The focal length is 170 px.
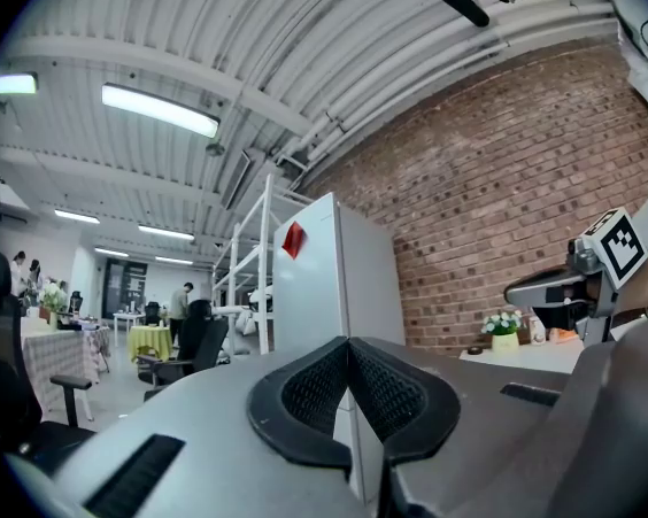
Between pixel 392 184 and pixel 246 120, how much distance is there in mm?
1681

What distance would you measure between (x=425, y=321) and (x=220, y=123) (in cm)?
215.0

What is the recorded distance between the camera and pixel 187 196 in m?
2.354

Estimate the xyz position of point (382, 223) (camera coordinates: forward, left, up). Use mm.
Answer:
(1189, -415, 257)

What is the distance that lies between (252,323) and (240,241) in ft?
4.172

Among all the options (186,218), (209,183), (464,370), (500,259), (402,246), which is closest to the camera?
(464,370)

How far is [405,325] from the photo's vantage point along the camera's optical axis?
97.0 cm

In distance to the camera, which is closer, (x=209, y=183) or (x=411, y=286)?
(x=411, y=286)

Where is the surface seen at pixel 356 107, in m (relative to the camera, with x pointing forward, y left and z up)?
(1.210, -0.256, 1.337)

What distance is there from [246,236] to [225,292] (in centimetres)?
203.3

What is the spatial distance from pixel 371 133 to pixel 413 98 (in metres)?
0.486

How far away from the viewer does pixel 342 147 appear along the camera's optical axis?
164.4 cm

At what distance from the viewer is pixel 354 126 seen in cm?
125.7

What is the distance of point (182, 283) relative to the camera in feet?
14.533

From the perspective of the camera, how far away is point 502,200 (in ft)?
1.963

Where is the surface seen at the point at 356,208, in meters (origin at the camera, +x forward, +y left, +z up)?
(1.396, -0.269, 0.423)

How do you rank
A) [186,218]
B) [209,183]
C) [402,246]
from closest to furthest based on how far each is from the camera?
[402,246] → [209,183] → [186,218]

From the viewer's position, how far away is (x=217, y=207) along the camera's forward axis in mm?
2732

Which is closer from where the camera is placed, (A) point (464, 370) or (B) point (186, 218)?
(A) point (464, 370)

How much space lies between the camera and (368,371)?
3.17 inches

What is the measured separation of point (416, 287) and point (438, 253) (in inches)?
9.56

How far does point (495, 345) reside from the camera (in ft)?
1.705

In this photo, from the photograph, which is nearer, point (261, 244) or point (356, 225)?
point (356, 225)
